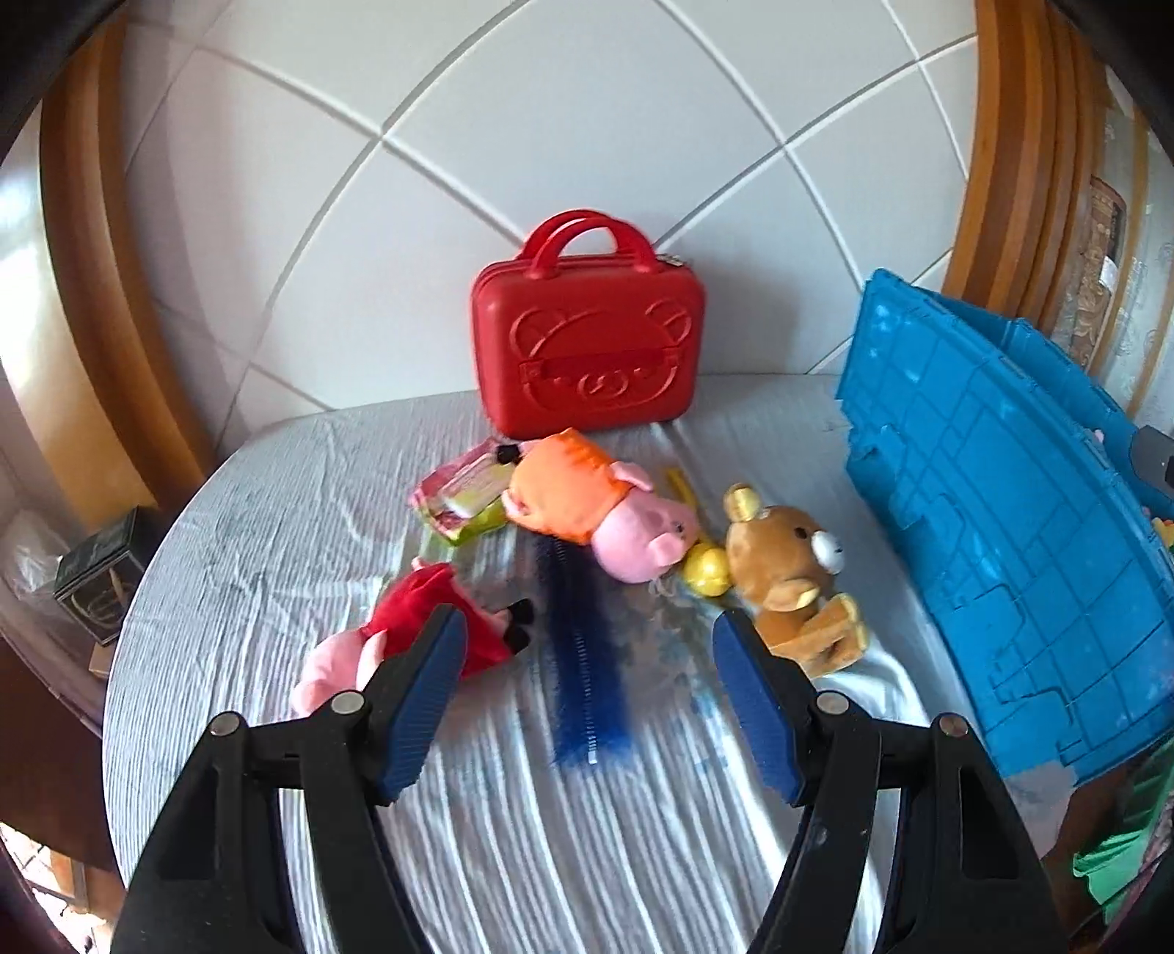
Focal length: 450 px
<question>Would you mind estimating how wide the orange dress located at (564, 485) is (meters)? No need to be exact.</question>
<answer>0.10 meters</answer>
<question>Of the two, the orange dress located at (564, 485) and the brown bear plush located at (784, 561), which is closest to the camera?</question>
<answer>the brown bear plush</answer>
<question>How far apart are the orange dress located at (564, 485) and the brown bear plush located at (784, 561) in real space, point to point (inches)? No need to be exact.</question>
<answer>8 inches</answer>
